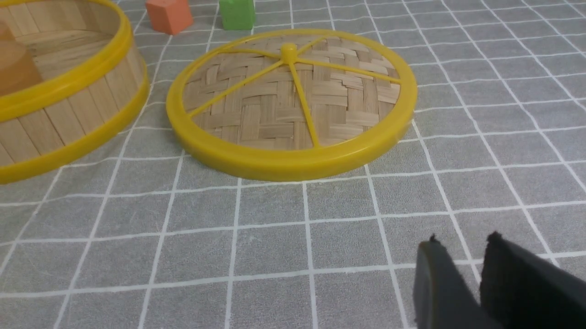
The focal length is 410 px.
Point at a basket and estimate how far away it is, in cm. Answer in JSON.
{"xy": [69, 114], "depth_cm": 32.4}
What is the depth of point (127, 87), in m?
0.370
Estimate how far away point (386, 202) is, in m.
0.291
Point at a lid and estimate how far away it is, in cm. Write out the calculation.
Location: (283, 104)
Edges: (166, 105), (415, 105)
Size in the image = 415 − 166 = 249 px
Real size ≈ 21.3 cm
Distance from the camera = focal length × real size ÷ size in the image = 410 × 21.3 ÷ 249 = 35.1 cm
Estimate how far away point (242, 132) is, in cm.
32.4
